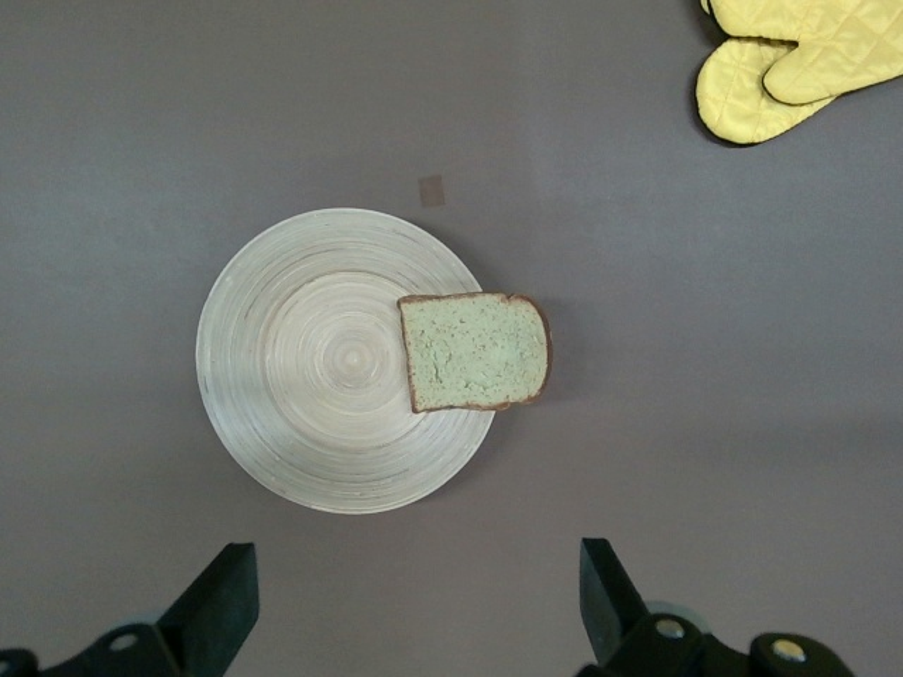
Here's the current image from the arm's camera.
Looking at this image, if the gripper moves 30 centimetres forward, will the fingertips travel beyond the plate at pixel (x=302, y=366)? no
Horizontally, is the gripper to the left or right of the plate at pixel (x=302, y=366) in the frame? right
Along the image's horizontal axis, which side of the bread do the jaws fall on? left
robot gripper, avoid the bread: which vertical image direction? down
